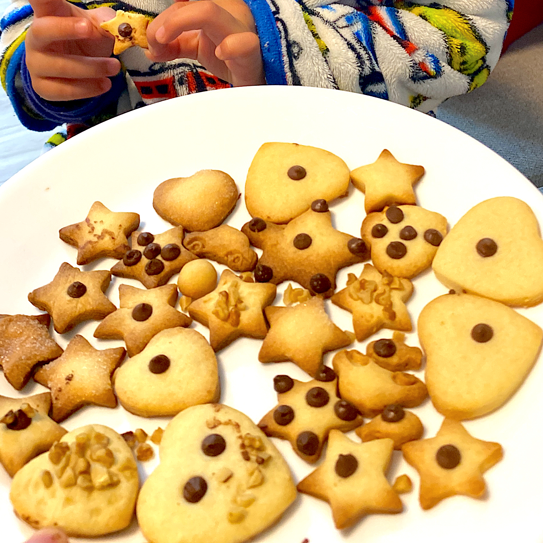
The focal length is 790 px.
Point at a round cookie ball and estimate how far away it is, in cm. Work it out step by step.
Position in the image: (197, 278)
Edges: (181, 293), (212, 264)
Size in the image = sqrt((212 - 181)**2 + (293 - 264)**2) = 42 px
Actual size ~ 2.1 cm
Distance = focal length * actual size / size in the image = 790 * 2.1 / 42 = 39.5 cm
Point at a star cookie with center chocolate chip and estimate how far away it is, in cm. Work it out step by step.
Position in the image: (304, 250)
Edges: (252, 244), (368, 255)
Size in the image = sqrt((368 - 252)**2 + (255 - 244)**2) = 117 px
Actual size ~ 5.6 cm
Distance = focal length * actual size / size in the image = 790 * 5.6 / 117 = 37.8 cm
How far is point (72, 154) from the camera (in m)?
0.437
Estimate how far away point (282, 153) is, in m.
0.419
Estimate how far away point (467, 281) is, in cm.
36.3
